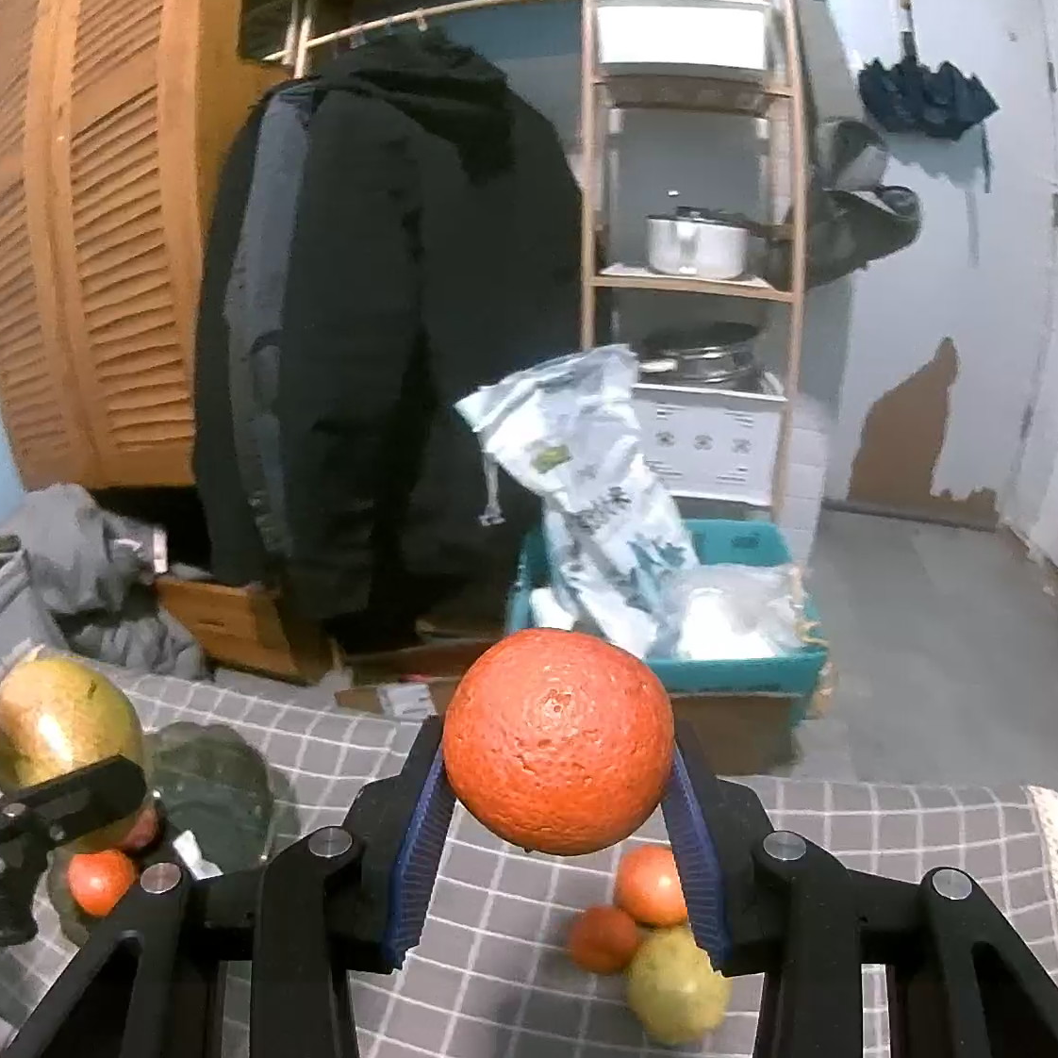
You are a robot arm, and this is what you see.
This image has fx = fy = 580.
For the round orange at column 558, row 743 to reach the small orange at column 605, row 934, which depth direction relative to the camera is needed: farther or closer?

farther

Is the round orange at column 558, row 743 narrow enough to fit between fingers that open to 20 millimetres? Reply YES or NO.

NO

Assuming the small orange at column 605, row 934 stays put, should the round orange at column 558, row 743 be carried down or up in the picture to reach it?

down

